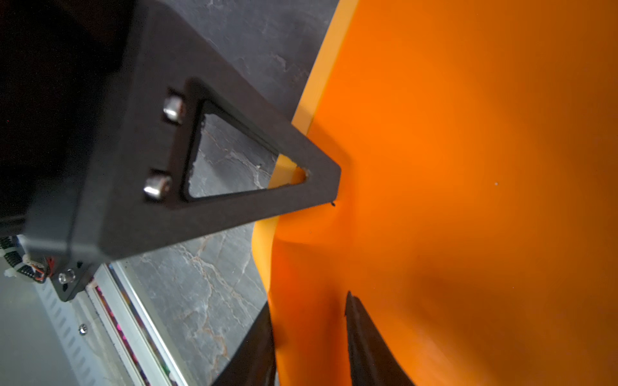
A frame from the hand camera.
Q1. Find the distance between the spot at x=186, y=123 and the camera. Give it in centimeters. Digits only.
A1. 6.7

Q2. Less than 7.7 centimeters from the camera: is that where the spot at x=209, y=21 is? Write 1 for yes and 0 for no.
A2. 0

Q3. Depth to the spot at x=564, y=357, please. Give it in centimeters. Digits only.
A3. 8.6

